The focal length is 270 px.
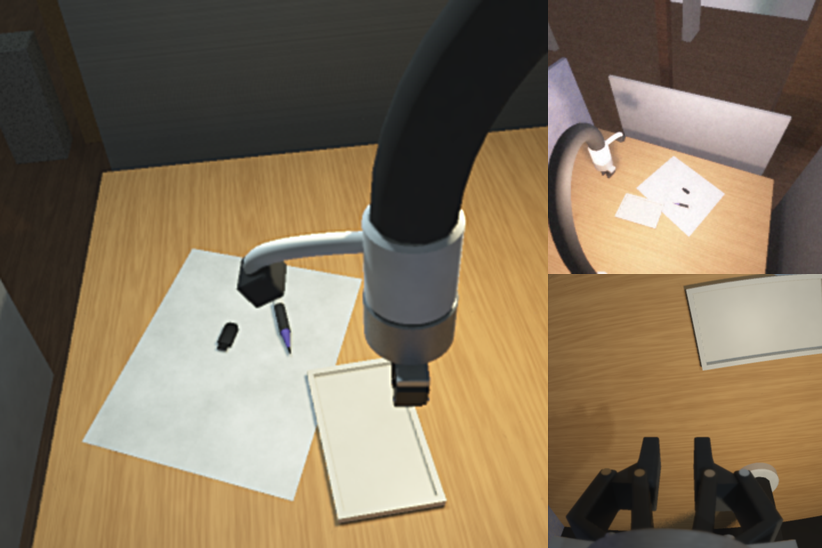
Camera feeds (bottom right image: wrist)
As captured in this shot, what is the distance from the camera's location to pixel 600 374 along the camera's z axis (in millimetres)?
404

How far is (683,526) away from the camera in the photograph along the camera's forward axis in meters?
0.621

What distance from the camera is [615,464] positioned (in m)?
0.510

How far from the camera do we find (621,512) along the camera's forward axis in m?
0.601

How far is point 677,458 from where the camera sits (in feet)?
1.617

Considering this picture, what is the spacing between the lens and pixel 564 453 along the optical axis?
1.648 feet

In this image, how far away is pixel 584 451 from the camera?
49.6 centimetres

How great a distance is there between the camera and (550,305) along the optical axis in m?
0.342

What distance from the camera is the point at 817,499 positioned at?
0.554 metres
